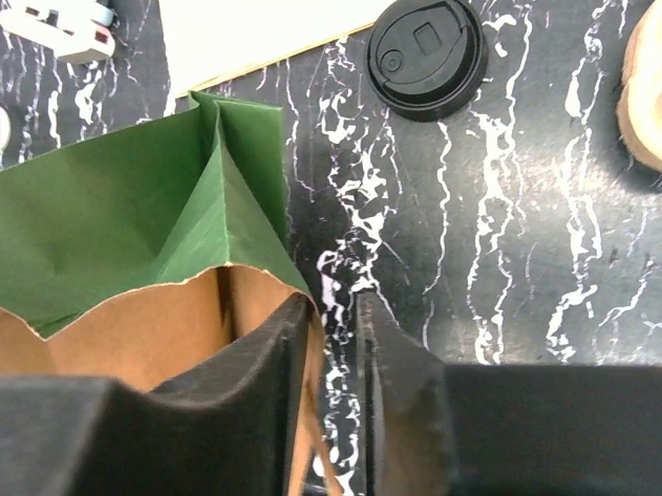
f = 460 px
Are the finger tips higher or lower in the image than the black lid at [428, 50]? lower
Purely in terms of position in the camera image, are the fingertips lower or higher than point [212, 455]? higher
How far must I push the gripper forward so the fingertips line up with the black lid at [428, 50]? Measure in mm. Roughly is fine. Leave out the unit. 230
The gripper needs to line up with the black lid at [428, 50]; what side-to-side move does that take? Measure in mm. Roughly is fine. 64 to the right
